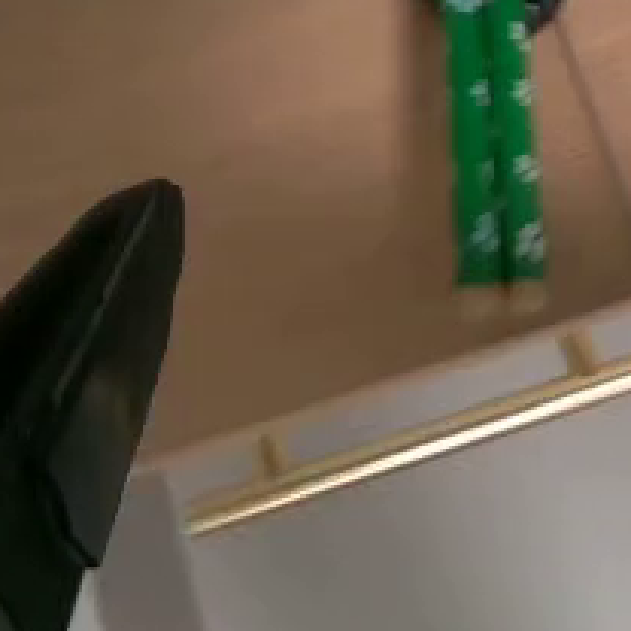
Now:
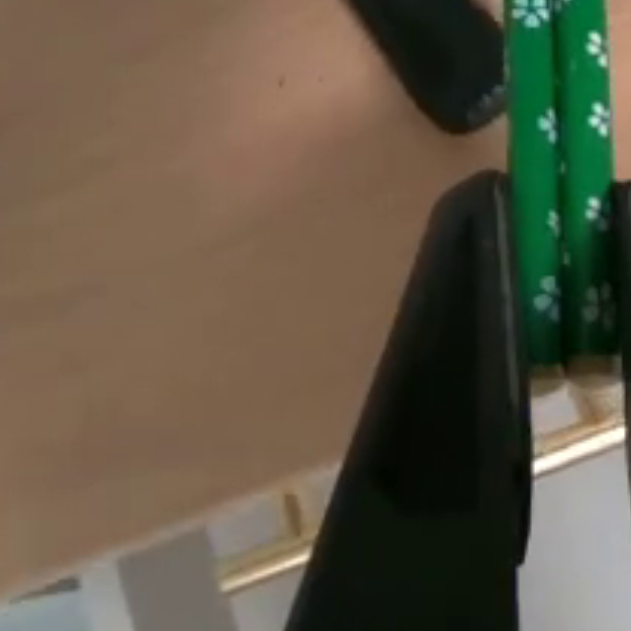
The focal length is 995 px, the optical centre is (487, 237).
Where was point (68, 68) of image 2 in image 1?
out of view
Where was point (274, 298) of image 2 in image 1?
[278, 223]
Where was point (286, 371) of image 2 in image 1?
[289, 302]
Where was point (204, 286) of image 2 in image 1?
[202, 207]
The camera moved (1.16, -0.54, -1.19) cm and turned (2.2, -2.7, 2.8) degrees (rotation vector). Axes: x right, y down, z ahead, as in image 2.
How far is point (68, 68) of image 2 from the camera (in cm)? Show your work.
In image 1: out of view, so can't triangulate
Estimated depth ≈ 19.4 cm
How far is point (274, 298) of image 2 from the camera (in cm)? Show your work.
In image 1: (278, 223)
Lens distortion: small
With the camera's turn undone = (278, 223) rotated by (-2.2, 2.7, -2.8) degrees = (327, 270)
Disparity in x = 327 − 274 = 53 px
Pixels from centre = 327 − 487 = -160 px
Depth = (focal length × move right − pixels from centre × move ahead) ÷ disparity = (995 × 1.16 − (-160) × (-1.19)) ÷ 53 = (1154.2 − 190.4) ÷ 53 = 963.8 ÷ 53 = 18.2 cm
